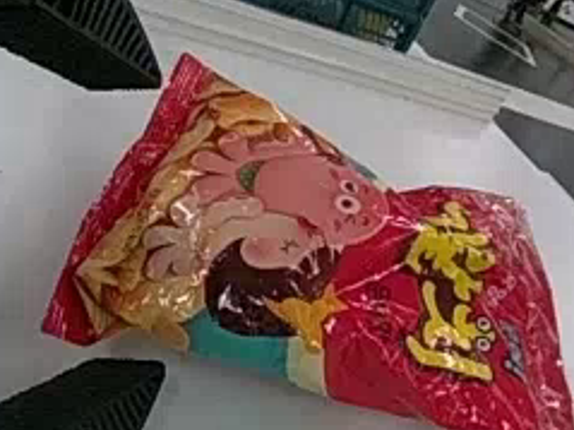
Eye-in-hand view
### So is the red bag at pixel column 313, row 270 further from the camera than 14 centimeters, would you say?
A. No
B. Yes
B

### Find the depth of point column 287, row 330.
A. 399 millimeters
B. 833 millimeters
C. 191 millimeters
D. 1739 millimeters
C

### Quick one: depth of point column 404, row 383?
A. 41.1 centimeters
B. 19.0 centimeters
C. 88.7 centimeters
B

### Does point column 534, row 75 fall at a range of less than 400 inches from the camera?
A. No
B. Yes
B

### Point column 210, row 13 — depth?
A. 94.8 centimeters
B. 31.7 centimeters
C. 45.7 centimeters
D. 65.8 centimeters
C

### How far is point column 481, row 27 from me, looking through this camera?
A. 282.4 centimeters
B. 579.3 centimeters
B

